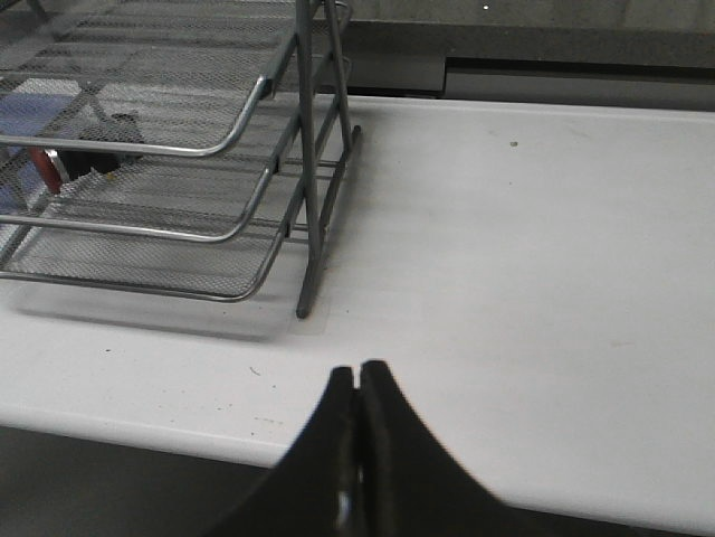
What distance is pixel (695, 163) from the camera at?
57.0 cm.
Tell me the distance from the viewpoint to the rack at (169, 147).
33.4 cm.
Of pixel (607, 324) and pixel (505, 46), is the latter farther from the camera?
Yes.
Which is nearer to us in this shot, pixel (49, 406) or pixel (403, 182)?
Pixel (49, 406).
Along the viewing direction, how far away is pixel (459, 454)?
36.1 cm.
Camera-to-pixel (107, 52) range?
44.9 cm.
